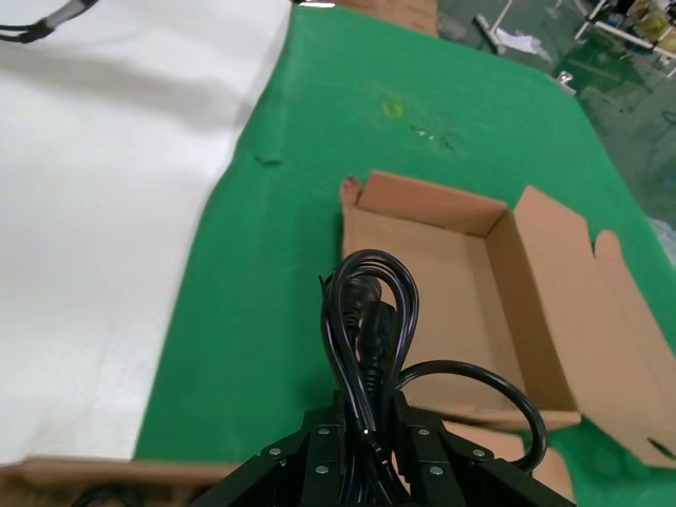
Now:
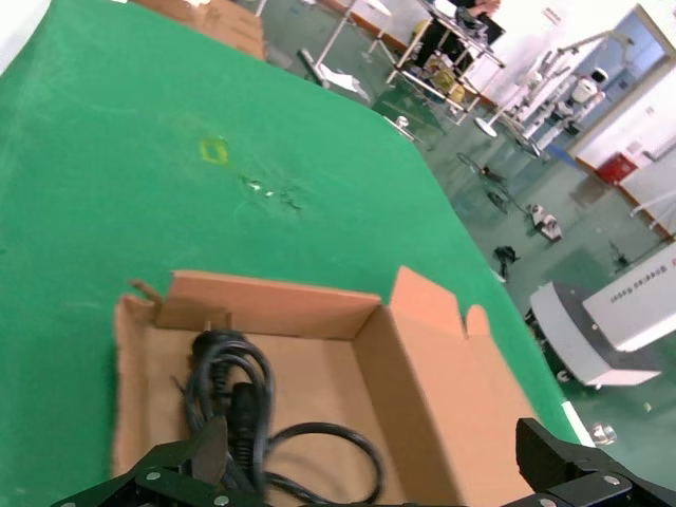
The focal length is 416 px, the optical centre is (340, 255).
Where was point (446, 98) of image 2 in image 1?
[654, 47]
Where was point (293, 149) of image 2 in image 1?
[453, 105]
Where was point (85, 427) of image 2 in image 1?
[323, 249]
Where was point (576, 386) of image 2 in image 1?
out of view
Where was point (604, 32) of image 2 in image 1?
out of view
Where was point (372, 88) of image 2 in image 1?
[557, 46]
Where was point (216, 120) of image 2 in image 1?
[394, 87]
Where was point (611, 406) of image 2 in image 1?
out of view
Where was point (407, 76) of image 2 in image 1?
[601, 28]
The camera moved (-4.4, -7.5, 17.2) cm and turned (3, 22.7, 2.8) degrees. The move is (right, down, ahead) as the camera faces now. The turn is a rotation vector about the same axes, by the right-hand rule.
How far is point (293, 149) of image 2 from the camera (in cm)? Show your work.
Same point in image 1: (453, 105)
Lens distortion: small
Corrected for the turn = (453, 105) rotated by (-3, -22.7, -2.8) degrees = (278, 131)
Disparity in y = 131 − 149 = -18 px
Pixels from centre = 131 − 255 = -124 px
Depth = (focal length × move down − pixels from centre × move ahead) / disparity = (416 × (-7.5) − (-124) × 17.2) / (-18) = (-3120 − (-2132.8)) / (-18) = -987.2 / (-18) = 54.8 cm
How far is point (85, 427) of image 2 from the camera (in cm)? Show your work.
Same point in image 1: (323, 249)
Lens distortion: small
Corrected for the turn = (323, 249) rotated by (-3, -22.7, -2.8) degrees = (146, 277)
Disparity in y = 277 − 427 = -150 px
Pixels from centre = 277 − 255 = 22 px
Depth = (focal length × move down − pixels from centre × move ahead) / disparity = (416 × (-7.5) − 22 × 17.2) / (-150) = (-3120 − 378.4) / (-150) = -3498.4 / (-150) = 23.3 cm
